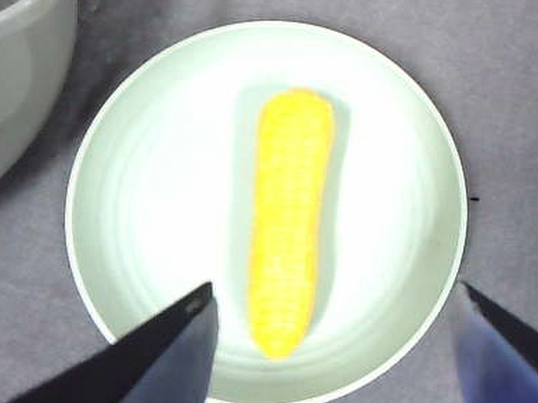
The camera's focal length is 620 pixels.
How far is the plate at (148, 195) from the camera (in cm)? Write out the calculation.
Physical size ~ 20.1 cm
Edge pixels: (102, 107), (435, 316)
Apparent size = sqrt((435 - 102)**2 + (316 - 107)**2) = 393 px
Distance = focal length * physical size / apparent size = 620 * 20.1 / 393 = 31.7 cm
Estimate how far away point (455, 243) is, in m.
0.315
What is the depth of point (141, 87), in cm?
33.3
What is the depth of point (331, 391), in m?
0.298
